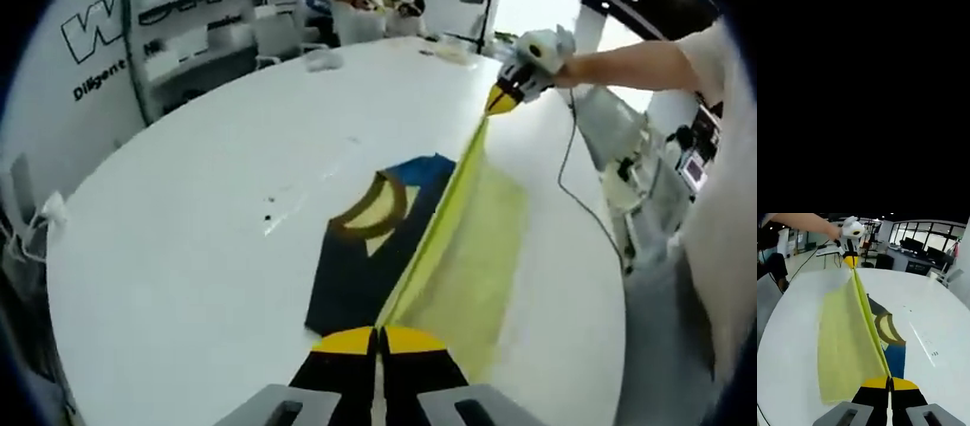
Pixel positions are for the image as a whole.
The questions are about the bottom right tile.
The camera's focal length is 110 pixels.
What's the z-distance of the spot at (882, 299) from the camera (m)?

0.442 metres

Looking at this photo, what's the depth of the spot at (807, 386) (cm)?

18.9 centimetres

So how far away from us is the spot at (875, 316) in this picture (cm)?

35.9 centimetres

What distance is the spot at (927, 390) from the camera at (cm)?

18.4 centimetres

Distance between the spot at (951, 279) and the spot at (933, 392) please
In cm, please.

204.4 centimetres

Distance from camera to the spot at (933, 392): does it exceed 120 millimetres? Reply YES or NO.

YES

